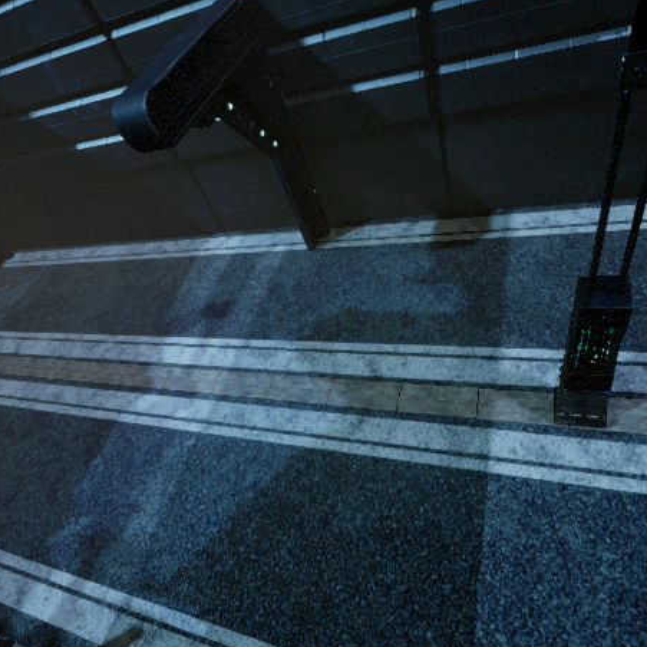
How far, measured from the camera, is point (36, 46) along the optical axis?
981 cm

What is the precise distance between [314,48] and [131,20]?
370 cm

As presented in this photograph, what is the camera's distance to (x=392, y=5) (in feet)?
25.0

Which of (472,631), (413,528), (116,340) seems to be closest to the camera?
(472,631)

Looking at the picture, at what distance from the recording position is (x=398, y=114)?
8829mm

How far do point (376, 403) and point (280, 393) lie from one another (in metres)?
1.86

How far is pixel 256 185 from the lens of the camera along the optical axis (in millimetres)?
11280

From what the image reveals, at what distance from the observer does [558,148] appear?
8723 millimetres

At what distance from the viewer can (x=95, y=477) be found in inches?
334

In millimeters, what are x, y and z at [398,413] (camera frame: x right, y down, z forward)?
(1223, 1516, 7493)

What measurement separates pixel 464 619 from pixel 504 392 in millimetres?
3269

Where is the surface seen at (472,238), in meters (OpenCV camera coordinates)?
(3.07, -1.70, 9.68)

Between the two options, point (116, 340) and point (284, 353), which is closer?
point (284, 353)

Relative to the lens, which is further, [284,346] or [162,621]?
[284,346]

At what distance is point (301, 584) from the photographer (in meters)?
6.12

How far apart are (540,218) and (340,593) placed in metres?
7.87

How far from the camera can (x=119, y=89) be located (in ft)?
33.2

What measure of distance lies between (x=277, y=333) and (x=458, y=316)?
3.62 meters

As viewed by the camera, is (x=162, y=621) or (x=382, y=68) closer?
(x=162, y=621)

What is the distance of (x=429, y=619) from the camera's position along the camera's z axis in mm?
5430

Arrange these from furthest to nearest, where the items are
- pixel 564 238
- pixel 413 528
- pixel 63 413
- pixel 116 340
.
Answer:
pixel 116 340, pixel 63 413, pixel 564 238, pixel 413 528

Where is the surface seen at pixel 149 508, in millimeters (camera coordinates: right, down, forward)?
(-3001, 3218, 7664)

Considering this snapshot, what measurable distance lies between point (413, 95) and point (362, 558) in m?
7.73
